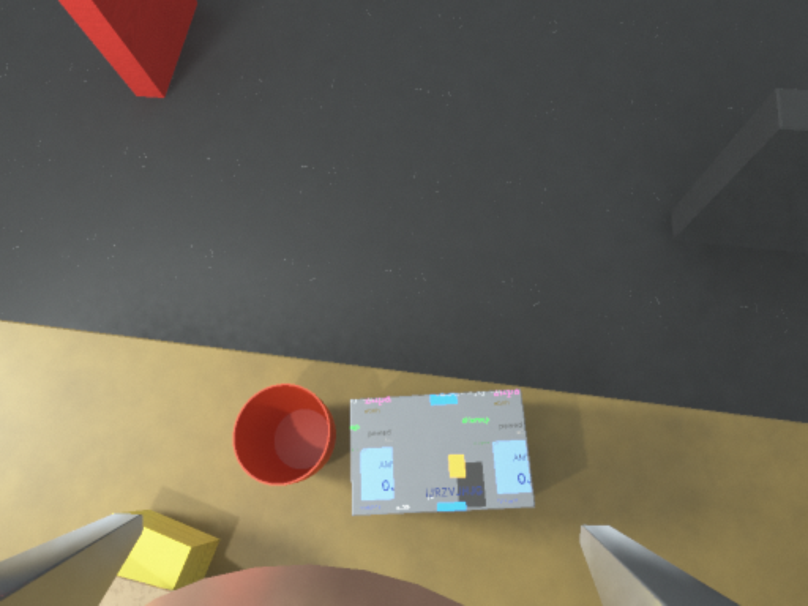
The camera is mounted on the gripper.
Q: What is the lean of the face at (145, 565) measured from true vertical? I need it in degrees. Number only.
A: 90
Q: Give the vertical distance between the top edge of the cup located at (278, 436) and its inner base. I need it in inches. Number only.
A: 3
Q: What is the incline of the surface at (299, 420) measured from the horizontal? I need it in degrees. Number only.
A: 1
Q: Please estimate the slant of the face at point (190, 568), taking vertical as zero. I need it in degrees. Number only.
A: 1
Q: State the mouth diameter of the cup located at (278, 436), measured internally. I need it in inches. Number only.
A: 3
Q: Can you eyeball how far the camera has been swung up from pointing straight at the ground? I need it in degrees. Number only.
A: 19
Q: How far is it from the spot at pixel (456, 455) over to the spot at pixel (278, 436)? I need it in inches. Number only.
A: 7
